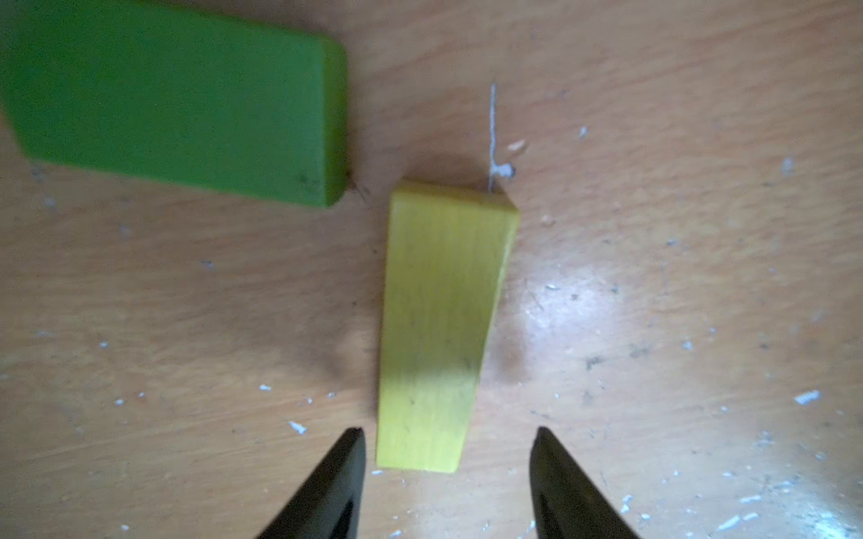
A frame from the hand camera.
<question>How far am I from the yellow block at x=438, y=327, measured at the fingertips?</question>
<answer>4.1 cm</answer>
